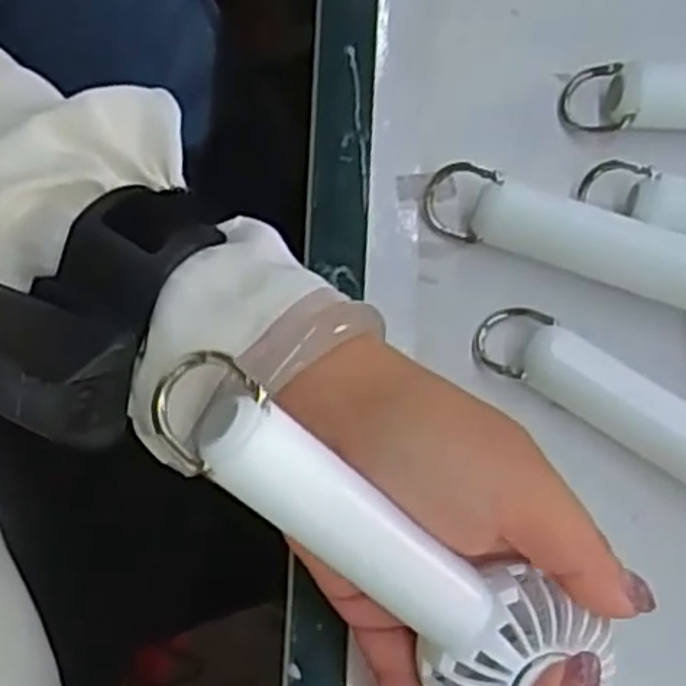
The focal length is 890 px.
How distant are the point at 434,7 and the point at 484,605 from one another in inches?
10.37

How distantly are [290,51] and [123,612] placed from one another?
2.421 ft

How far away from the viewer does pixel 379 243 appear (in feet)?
1.19

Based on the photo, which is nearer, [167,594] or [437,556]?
[437,556]

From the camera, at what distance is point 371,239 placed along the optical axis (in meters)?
0.36

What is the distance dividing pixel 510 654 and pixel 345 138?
217mm

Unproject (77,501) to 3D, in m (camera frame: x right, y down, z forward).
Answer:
(-0.155, 0.093, 0.496)

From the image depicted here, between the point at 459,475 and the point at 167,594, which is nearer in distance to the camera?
the point at 459,475

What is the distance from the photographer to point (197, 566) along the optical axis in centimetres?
52.3

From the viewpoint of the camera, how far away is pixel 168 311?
0.826ft

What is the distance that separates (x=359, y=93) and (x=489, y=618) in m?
0.23

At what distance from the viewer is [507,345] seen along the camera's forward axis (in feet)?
1.15

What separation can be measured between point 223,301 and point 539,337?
0.453ft

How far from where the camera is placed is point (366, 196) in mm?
371

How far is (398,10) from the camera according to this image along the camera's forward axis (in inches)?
15.67

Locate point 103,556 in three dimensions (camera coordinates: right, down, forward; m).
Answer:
(-0.143, 0.128, 0.507)

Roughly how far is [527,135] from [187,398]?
0.21 m

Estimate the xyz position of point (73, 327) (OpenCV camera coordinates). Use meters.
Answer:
(-0.073, -0.003, 0.238)

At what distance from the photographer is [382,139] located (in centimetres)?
37.9

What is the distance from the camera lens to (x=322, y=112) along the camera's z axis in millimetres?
379
